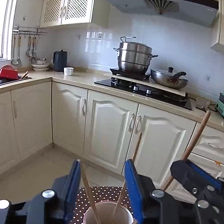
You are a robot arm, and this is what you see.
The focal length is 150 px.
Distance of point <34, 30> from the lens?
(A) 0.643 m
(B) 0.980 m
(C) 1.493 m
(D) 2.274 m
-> C
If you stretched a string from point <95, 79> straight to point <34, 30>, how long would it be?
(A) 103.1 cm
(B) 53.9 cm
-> A
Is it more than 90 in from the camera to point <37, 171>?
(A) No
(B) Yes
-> A
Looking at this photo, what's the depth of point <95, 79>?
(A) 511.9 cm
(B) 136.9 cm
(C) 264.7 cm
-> B
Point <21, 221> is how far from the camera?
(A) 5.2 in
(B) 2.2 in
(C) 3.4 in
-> B
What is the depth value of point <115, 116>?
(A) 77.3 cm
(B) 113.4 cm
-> B
